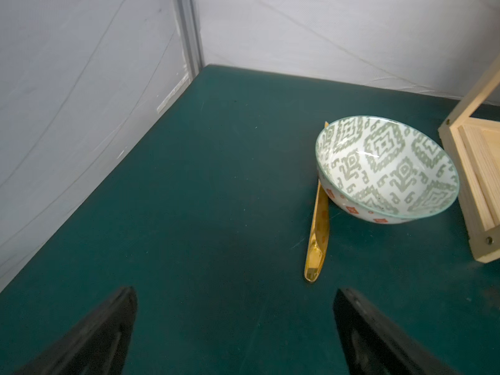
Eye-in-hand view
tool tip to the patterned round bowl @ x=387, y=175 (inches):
8.8
